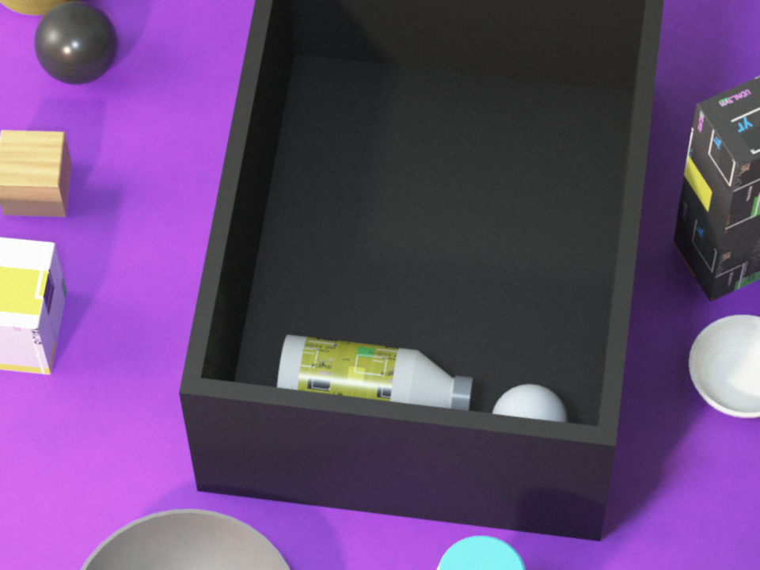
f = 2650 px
<question>Please determine how far apart the spot at <566, 334> and the bottle at pixel <370, 373> are.</question>
<answer>0.6 feet.</answer>
<question>Estimate how far from the lens the cube at pixel <34, 173> is.</question>
<answer>6.7 feet.</answer>
<question>distance camera the ball at pixel <75, 43></question>
<answer>6.8 feet.</answer>
<question>Depth estimate for the spot at <241, 262>, please.</question>
<answer>6.4 feet.</answer>
